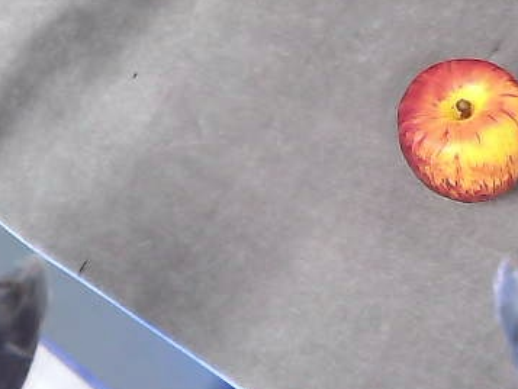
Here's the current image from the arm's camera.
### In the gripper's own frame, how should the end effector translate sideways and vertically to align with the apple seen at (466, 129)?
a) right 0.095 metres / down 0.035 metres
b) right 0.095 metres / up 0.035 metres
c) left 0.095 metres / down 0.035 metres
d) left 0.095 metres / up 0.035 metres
a

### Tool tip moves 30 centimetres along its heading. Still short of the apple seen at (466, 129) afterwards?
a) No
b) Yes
a

